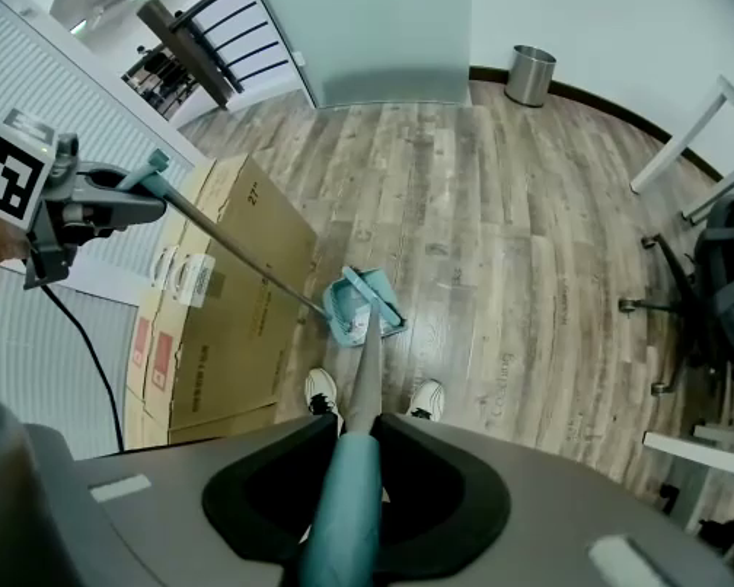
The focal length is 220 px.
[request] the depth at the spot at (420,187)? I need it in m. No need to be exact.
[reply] 0.85 metres or so.
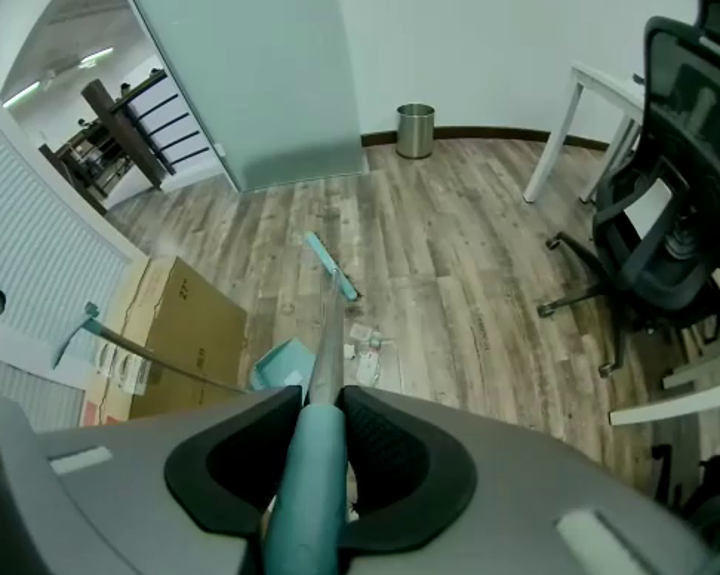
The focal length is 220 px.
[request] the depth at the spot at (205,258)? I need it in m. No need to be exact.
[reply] 1.09 metres or so.
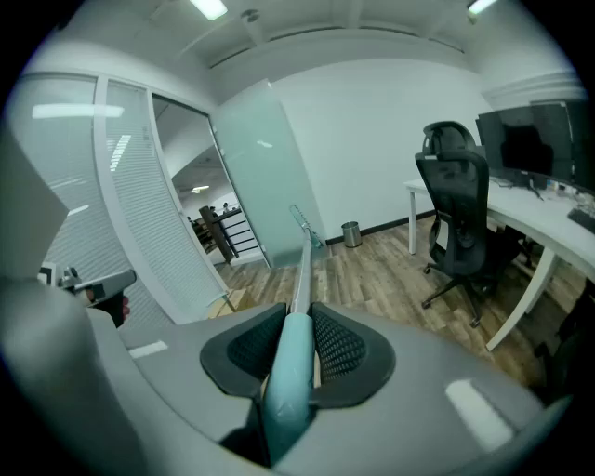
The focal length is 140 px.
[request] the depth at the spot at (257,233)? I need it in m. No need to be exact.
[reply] 1.86 metres or so.
